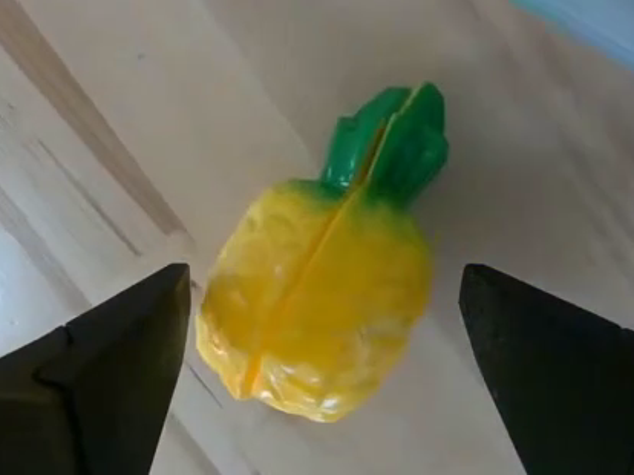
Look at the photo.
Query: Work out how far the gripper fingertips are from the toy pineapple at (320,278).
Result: 1.5 centimetres
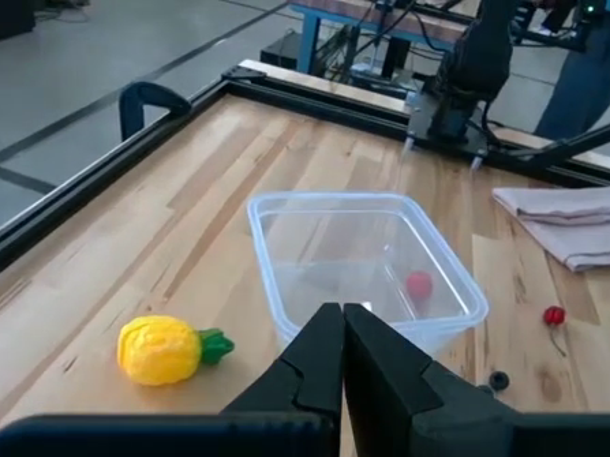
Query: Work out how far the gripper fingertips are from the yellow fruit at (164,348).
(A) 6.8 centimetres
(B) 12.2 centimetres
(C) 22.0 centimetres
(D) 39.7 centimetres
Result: (C)
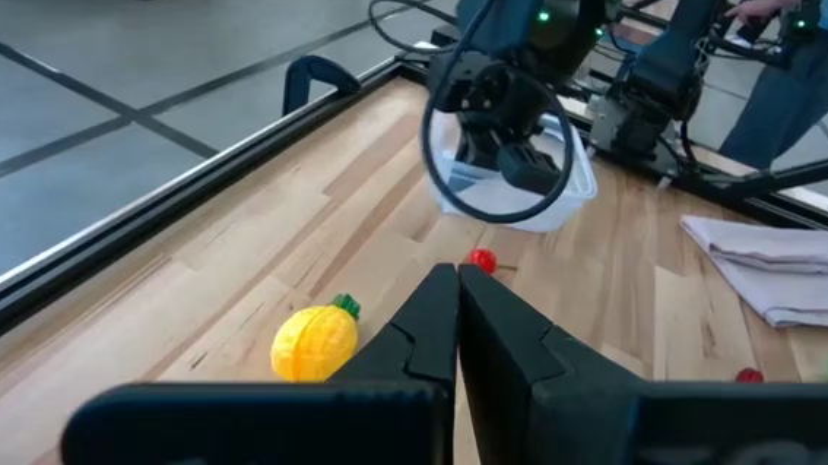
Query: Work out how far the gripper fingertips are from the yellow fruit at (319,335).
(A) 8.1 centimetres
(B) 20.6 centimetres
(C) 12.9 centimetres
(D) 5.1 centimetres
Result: (B)
